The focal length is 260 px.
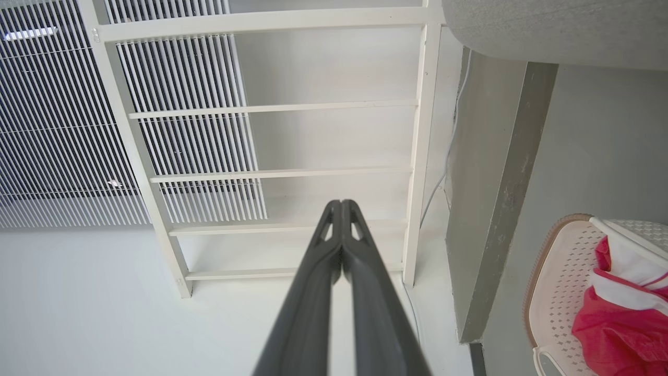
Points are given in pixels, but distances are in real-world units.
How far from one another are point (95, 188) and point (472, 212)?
1.436m

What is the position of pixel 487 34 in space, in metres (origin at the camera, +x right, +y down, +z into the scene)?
(0.170, -0.169, 0.280)

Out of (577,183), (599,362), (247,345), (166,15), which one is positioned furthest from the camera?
(247,345)

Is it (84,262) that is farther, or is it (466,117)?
(84,262)

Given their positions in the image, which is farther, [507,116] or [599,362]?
[507,116]

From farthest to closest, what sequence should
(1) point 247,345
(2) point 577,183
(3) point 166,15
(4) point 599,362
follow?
(1) point 247,345 → (3) point 166,15 → (2) point 577,183 → (4) point 599,362

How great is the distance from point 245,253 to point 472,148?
933 millimetres

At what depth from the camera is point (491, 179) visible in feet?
2.241

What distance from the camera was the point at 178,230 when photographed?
0.959 meters

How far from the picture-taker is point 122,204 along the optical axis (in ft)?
3.512

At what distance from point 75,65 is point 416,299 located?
1.422 meters

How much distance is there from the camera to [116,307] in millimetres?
1011

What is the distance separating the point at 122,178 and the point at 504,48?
128.0cm

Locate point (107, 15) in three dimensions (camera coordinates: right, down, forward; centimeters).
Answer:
(-58.6, -44.1, 62.7)

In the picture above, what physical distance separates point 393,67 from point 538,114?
484 millimetres

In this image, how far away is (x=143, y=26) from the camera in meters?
0.623

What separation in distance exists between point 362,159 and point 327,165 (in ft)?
0.476

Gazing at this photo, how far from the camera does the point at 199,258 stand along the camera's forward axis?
106.3cm

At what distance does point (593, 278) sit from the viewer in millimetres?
401

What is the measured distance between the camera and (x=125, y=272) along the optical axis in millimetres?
1064

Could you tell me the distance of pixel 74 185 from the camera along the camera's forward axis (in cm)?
101.0

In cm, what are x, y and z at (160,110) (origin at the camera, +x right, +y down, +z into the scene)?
(-54.1, -23.5, 78.9)

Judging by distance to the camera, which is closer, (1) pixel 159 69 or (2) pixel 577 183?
(2) pixel 577 183
